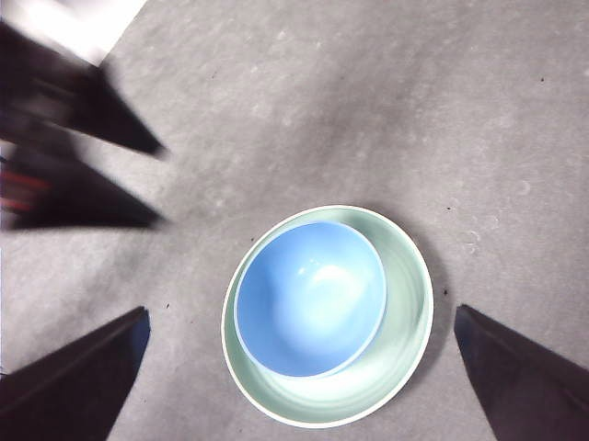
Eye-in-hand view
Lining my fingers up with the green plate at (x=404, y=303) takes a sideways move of 8.9 cm right.
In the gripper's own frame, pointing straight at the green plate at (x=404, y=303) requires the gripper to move down.
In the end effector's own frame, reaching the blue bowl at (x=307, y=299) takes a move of 0.5 cm right, 14.4 cm down and 24.0 cm forward.
